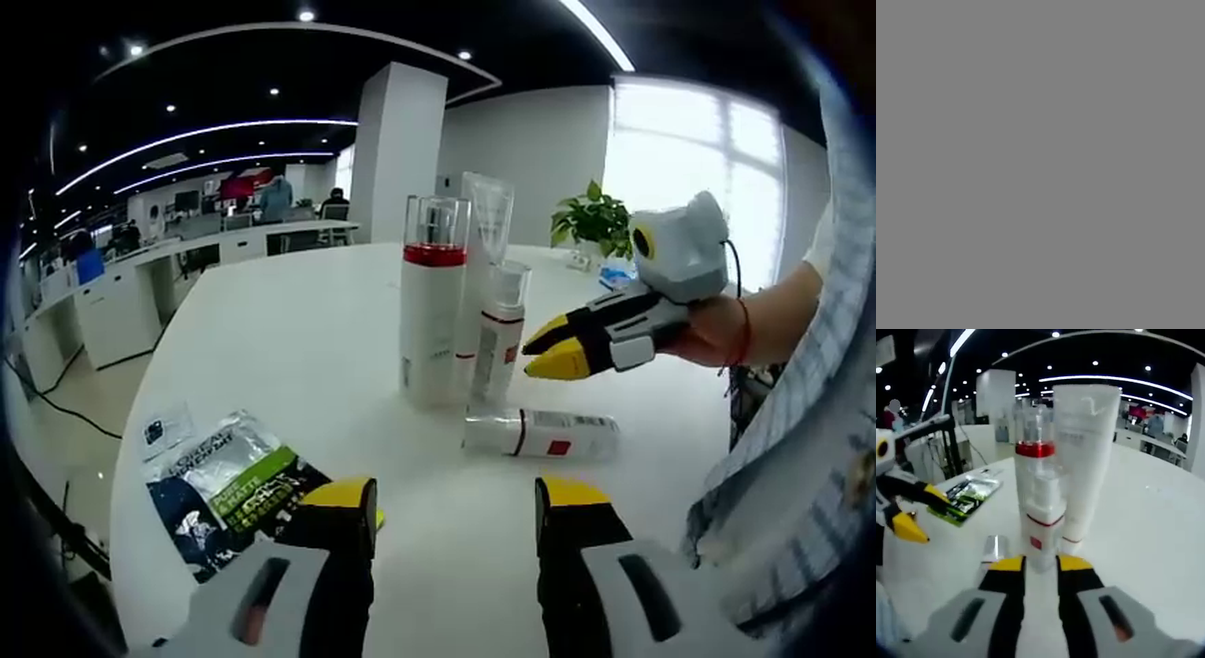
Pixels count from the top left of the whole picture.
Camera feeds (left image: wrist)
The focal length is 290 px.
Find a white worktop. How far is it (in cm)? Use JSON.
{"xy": [274, 343], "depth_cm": 30.1}
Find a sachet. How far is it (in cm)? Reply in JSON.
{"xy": [225, 486], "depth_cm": 12.9}
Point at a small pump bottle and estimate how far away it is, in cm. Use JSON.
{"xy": [499, 350], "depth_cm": 21.9}
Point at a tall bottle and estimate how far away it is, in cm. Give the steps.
Position in the image: (431, 322)
Edges: (403, 301), (461, 303)
Size in pixels = √((461 - 403)² + (303 - 301)²) = 58 px
Physical size ≈ 4.4 cm
Distance from the camera = focal length × physical size / size in pixels = 290 × 4.4 / 58 = 22.0 cm
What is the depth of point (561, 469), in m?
0.183
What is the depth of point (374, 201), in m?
2.466
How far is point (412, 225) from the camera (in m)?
0.185
